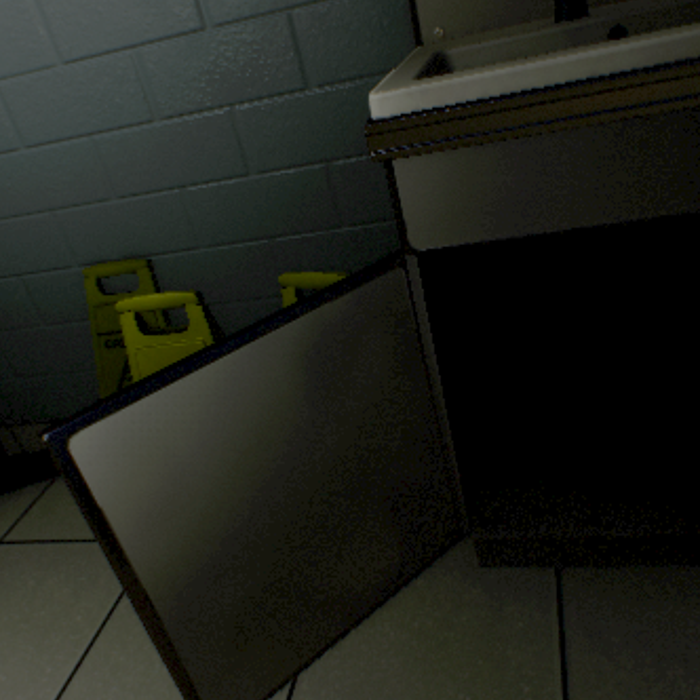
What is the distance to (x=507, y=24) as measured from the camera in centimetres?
137

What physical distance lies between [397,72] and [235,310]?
0.97 metres

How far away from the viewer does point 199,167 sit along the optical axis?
1704 mm

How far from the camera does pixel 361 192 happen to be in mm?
1645

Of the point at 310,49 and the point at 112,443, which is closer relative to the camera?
the point at 112,443

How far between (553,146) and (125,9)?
1.12 meters

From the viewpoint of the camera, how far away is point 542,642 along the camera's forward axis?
1.24 metres

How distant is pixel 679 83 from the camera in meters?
0.81

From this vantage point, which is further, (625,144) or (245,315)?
(245,315)

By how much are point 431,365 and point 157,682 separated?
85 centimetres

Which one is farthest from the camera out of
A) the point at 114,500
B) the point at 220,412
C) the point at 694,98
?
the point at 220,412

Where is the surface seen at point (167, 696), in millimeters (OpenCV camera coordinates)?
(-356, 680, 1333)

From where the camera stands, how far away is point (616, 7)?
1.22m

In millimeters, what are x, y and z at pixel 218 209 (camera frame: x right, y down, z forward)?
(-338, -362, 1751)

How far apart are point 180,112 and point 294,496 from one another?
104cm

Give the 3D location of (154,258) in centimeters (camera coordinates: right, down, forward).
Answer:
(-53, -25, 187)

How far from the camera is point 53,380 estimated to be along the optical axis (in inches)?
85.7

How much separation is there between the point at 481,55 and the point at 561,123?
0.42 metres

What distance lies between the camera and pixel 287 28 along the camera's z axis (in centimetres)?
149

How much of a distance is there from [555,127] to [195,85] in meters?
1.03

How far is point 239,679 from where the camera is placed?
1.10 metres

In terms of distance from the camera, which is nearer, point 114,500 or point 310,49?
point 114,500

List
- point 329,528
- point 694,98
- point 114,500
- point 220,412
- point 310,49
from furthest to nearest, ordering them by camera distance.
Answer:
1. point 310,49
2. point 329,528
3. point 220,412
4. point 114,500
5. point 694,98
